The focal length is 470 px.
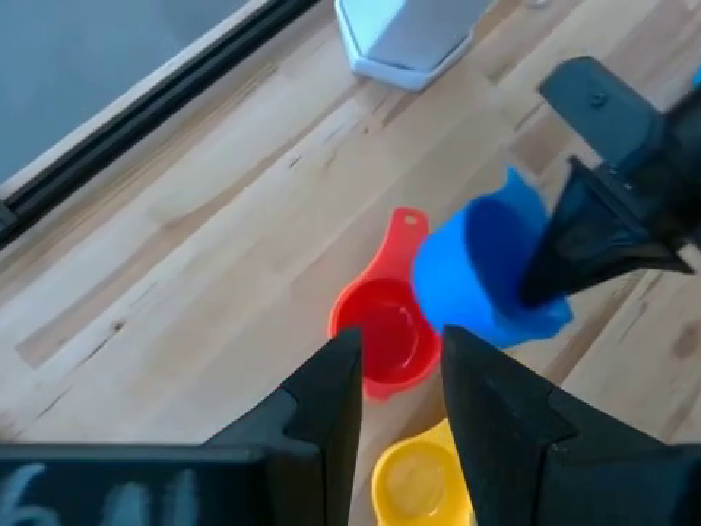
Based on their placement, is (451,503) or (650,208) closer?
(650,208)

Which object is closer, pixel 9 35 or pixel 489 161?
pixel 489 161

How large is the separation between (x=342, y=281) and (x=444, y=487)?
0.588 ft

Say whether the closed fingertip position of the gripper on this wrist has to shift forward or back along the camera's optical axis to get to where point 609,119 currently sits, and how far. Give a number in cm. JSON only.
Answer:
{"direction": "forward", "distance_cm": 4.4}

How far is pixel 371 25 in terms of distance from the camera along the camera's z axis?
395 millimetres

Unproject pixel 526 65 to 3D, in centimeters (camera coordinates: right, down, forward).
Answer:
(17.7, -19.9, 47.1)

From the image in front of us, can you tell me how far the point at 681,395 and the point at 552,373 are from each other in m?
0.117

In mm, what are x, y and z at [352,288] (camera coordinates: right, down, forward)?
(2, 18, 343)

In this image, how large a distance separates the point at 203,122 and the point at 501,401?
1.360 ft

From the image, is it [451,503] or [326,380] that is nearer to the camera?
[326,380]

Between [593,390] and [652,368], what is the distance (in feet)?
0.195

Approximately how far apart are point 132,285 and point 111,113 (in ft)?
0.504

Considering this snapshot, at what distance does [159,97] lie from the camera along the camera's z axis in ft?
1.355

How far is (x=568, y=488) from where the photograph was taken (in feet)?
0.172

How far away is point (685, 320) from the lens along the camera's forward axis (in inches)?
16.33

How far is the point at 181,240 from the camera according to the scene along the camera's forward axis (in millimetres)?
397

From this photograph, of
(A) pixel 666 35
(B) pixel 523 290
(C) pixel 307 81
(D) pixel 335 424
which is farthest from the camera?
(A) pixel 666 35

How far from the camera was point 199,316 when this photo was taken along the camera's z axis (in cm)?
38.3

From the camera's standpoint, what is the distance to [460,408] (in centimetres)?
8.9

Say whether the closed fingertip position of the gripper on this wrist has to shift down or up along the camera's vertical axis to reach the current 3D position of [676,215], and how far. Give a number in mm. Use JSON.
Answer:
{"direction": "up", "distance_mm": 41}

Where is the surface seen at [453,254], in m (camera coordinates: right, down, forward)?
(0.047, -0.004, 0.215)

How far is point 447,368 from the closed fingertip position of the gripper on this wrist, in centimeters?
1.4

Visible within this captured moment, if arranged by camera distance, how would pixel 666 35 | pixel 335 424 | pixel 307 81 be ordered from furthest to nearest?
pixel 666 35, pixel 307 81, pixel 335 424

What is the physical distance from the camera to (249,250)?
0.400 meters

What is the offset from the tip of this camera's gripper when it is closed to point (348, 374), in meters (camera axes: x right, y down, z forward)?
(-0.014, -0.001, -0.030)

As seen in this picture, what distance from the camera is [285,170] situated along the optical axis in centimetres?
42.1

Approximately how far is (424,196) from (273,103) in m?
0.162
